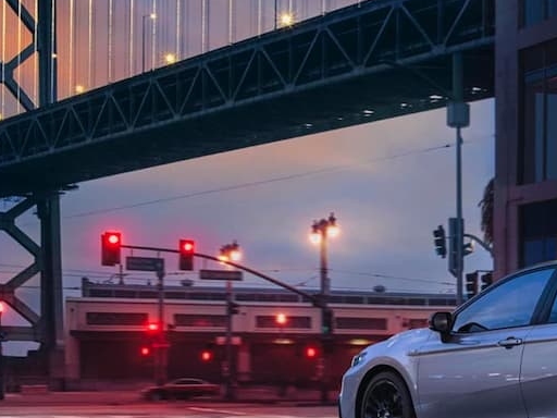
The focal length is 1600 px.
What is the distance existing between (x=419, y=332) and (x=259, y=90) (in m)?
48.7

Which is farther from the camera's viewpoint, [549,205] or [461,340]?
[549,205]

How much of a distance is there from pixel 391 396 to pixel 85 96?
193 feet

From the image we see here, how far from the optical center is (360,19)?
53751 mm

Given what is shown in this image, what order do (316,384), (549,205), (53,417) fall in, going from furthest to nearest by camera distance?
(316,384) → (549,205) → (53,417)

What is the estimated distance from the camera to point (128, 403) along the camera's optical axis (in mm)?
50927

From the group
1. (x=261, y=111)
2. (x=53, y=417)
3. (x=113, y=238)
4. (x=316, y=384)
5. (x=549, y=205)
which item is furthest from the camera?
(x=316, y=384)

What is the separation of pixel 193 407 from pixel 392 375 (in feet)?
104

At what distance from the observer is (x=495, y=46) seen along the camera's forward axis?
42.0 metres

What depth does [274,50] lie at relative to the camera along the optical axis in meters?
59.3

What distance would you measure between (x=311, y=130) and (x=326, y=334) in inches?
577

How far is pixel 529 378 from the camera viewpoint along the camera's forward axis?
10.5 metres

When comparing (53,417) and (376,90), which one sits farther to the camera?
(376,90)

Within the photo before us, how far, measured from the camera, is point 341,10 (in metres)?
54.8

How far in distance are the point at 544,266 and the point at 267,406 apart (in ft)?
114

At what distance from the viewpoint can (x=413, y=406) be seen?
11611 mm

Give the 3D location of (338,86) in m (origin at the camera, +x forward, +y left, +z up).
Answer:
(54.89, -2.08, 4.22)

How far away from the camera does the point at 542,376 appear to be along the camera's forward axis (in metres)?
10.4

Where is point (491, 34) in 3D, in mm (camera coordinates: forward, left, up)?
(46879, -6277, 5155)

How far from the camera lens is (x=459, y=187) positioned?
3864 centimetres

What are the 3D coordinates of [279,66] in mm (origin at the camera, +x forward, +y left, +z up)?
(59898, -23, 5329)

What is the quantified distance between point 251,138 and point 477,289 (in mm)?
23292

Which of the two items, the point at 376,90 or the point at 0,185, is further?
the point at 0,185
